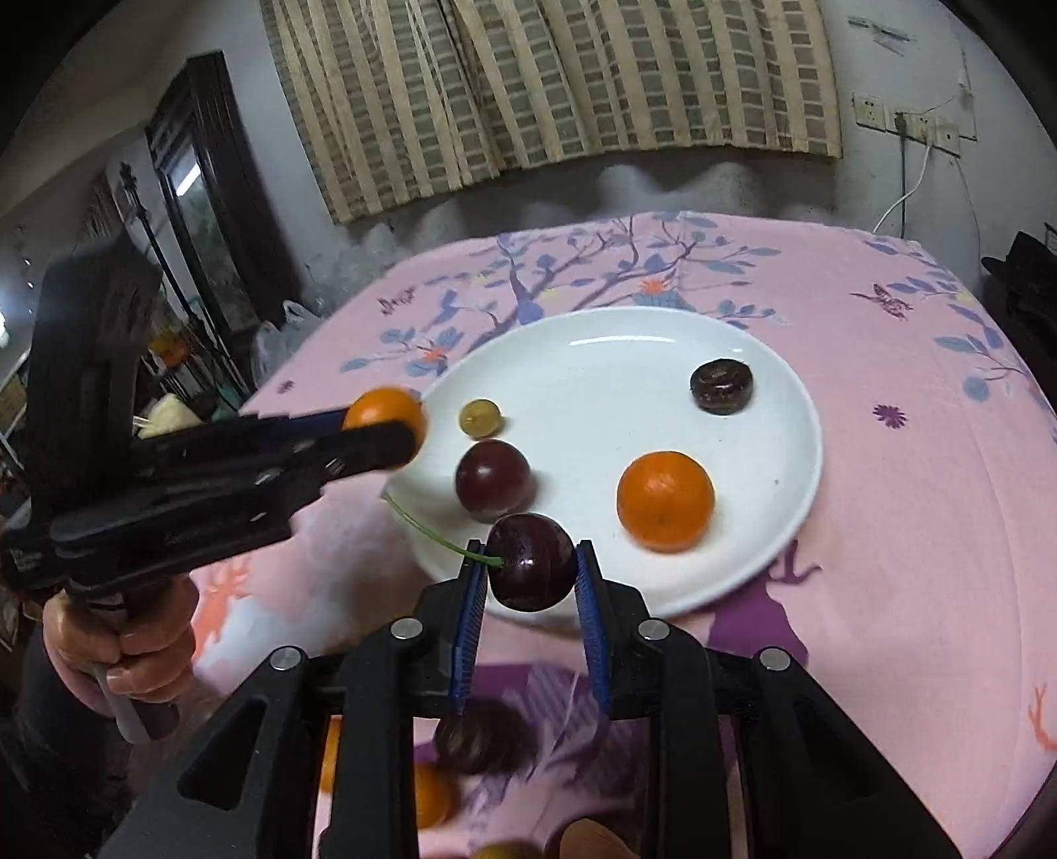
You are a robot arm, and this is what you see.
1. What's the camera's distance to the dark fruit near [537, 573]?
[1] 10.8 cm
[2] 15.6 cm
1
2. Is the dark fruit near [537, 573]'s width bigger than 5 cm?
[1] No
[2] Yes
1
